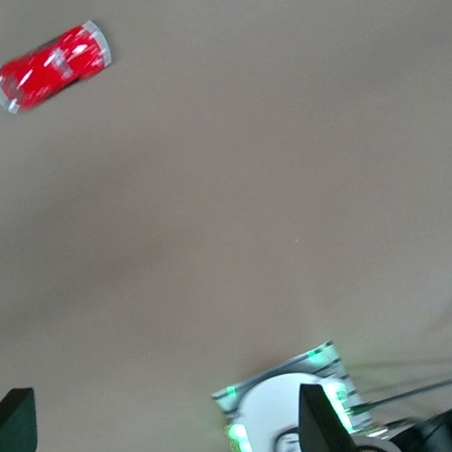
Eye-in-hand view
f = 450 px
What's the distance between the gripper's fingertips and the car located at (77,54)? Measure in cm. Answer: My estimate: 36.4 cm.
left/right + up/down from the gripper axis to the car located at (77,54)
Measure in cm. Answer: Go 10.6 cm to the left and 20.3 cm up.
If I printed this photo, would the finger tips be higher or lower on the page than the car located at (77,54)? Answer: In the photo, the finger tips appear lower than the car located at (77,54).
